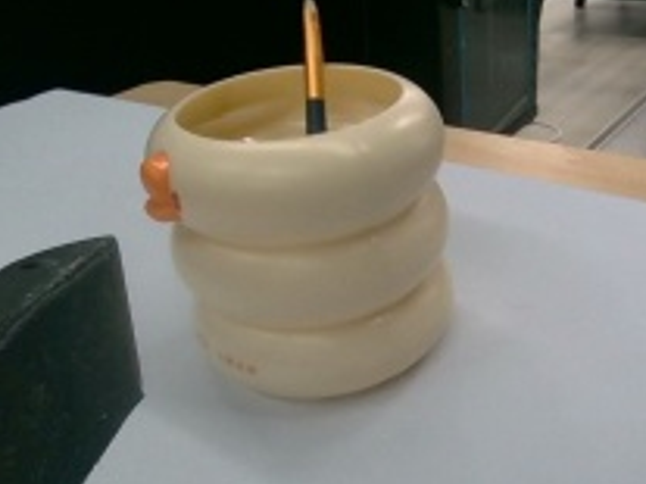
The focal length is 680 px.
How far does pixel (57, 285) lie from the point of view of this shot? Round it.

8 cm

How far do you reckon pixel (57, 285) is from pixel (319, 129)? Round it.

17 cm

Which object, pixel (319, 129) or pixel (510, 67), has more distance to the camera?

Pixel (510, 67)

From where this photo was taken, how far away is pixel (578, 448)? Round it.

21 cm

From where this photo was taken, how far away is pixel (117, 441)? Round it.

25 cm

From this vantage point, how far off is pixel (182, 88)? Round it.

69 cm

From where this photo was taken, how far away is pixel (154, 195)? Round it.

22 cm

